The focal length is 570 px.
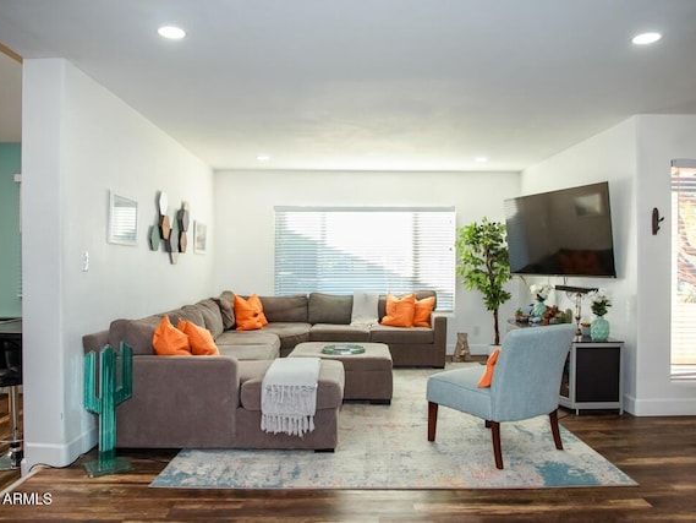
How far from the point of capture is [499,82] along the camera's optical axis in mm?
3888

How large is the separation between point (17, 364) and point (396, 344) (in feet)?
13.1

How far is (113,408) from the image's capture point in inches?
140

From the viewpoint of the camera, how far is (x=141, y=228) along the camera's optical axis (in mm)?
4822

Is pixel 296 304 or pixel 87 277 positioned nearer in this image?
pixel 87 277

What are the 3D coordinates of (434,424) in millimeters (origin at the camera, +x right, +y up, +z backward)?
(620, -1160, -4041)

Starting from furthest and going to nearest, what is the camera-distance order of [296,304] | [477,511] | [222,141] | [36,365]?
[296,304]
[222,141]
[36,365]
[477,511]

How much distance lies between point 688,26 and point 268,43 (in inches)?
88.2

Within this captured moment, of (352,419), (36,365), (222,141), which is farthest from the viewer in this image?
(222,141)

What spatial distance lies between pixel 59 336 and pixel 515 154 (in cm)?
503

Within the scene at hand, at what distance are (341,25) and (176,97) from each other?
1.83 meters

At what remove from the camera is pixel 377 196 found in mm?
7774

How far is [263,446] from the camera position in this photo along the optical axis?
3779 mm

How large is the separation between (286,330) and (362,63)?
383cm

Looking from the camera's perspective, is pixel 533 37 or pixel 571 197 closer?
pixel 533 37

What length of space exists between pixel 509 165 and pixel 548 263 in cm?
200

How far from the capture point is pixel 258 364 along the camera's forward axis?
437 cm

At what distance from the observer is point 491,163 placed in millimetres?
7088

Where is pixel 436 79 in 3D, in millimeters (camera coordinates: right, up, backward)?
(593, 1227, -3815)

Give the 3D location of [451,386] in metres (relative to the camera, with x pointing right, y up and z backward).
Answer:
(0.71, -0.85, -3.87)

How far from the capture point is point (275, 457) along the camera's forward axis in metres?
3.69

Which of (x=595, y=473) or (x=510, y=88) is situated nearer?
(x=595, y=473)

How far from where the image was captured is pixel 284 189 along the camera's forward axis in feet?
25.5
